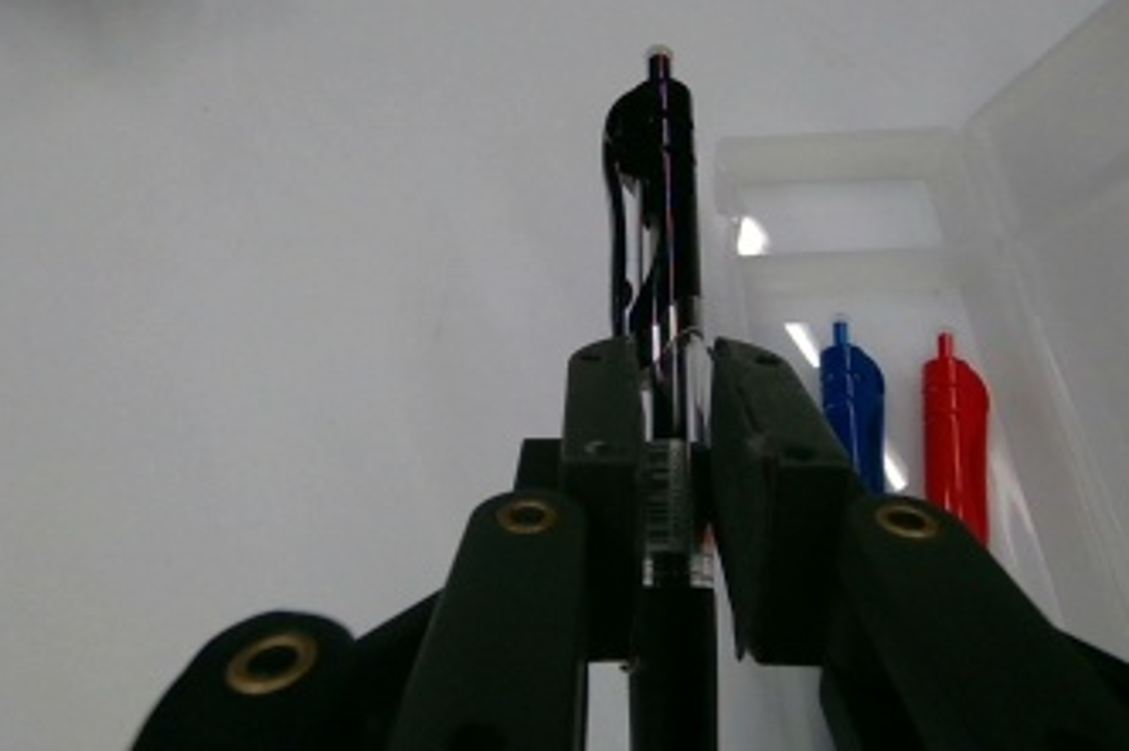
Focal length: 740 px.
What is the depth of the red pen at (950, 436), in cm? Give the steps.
Physical span ≈ 1.6 cm
Edges: (923, 436), (987, 436)
Span in pixels = 987 - 923 = 64 px
Depth = focal length · physical span / span in pixels = 740 · 1.6 / 64 = 18.5 cm
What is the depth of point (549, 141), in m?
0.24
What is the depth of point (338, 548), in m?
0.18
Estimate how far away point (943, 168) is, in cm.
23.2
